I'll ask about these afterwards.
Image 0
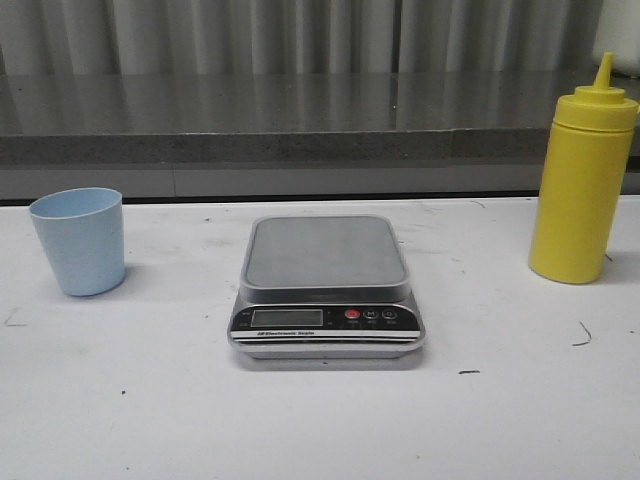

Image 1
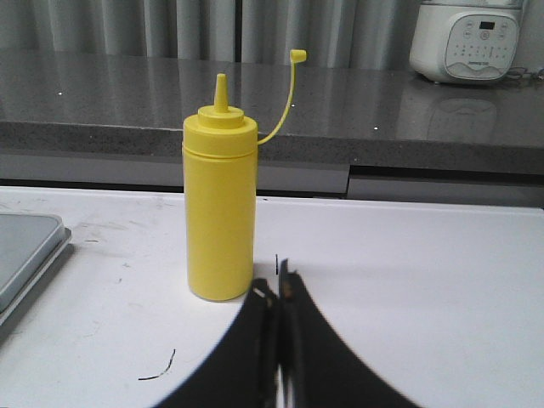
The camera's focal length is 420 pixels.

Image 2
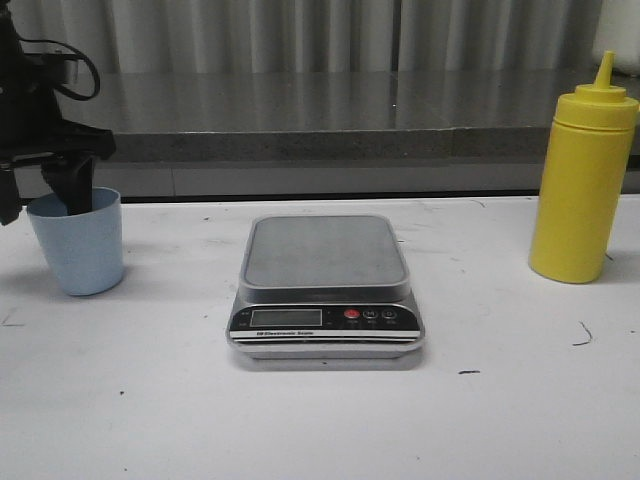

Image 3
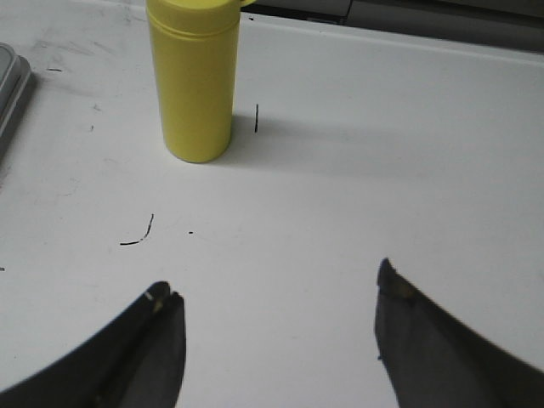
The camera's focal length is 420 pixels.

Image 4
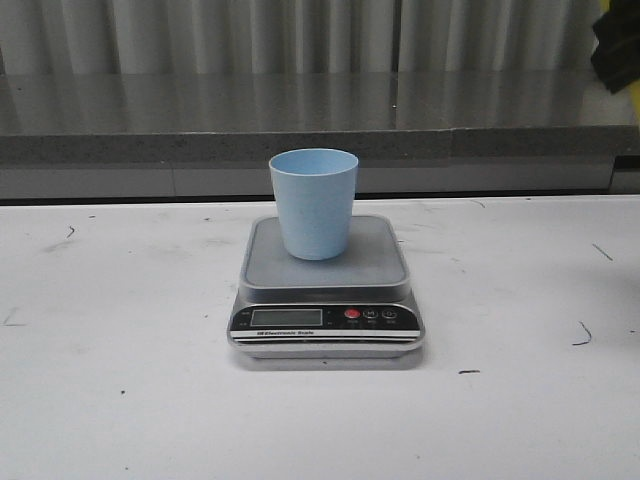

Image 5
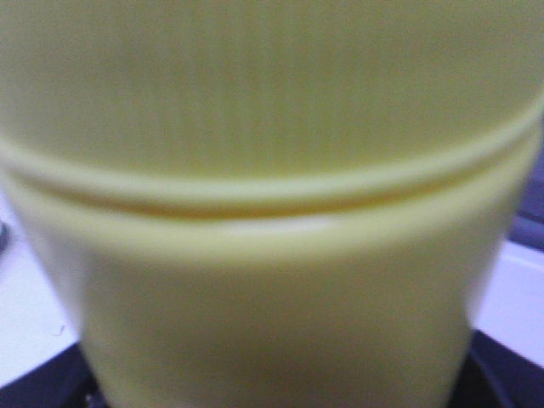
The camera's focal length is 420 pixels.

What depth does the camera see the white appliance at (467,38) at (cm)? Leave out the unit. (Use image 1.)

89.4

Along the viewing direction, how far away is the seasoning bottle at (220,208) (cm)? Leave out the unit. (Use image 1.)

34.9

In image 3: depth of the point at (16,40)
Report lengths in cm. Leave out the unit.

44.3

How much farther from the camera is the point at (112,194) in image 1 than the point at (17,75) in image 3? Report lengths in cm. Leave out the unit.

19.8

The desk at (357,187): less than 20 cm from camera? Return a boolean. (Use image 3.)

False

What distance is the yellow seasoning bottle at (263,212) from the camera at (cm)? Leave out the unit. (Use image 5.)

14.6

